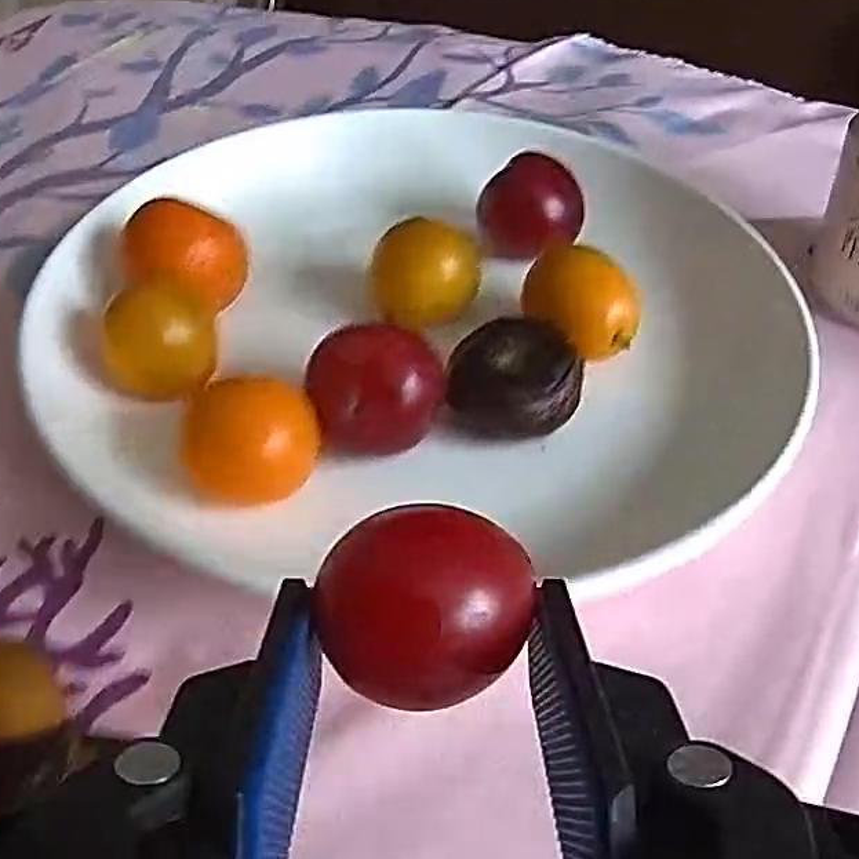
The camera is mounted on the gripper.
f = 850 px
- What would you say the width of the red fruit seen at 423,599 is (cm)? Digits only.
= 2.9
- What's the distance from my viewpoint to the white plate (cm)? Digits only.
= 25.2
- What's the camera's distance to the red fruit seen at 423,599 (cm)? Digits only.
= 10.6
